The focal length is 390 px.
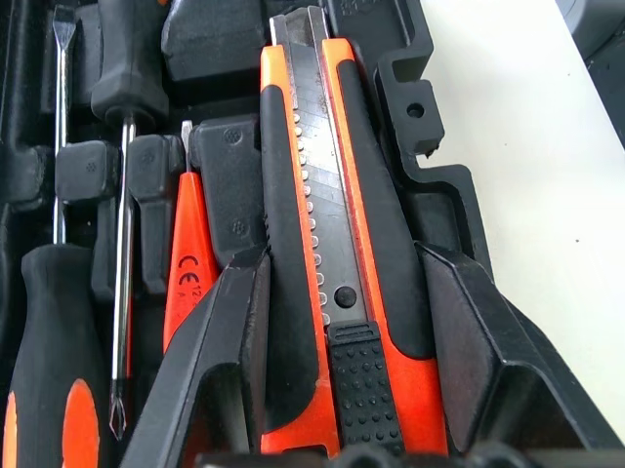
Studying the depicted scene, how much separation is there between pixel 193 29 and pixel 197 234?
70 millimetres

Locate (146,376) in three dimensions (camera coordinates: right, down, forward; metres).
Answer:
(-0.044, 0.038, 0.103)

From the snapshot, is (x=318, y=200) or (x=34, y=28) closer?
(x=318, y=200)

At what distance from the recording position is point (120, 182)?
0.381ft

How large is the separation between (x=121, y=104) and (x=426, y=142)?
93mm

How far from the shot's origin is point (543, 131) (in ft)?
0.442

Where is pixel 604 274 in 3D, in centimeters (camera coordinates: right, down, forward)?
(9.1, 1.2, 11.9)

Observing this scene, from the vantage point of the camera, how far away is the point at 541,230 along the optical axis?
0.408ft

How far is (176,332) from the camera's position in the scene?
69 millimetres

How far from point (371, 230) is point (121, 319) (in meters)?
0.072

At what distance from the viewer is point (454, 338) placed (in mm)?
79

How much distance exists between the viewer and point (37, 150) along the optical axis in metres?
0.120

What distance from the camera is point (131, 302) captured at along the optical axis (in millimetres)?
108

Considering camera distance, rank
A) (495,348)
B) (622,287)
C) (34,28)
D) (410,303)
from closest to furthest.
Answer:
(495,348) → (410,303) → (622,287) → (34,28)

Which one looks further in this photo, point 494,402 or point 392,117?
point 392,117

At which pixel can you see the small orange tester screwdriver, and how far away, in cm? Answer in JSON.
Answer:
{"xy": [190, 258], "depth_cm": 10.4}

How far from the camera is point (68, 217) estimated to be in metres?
0.118
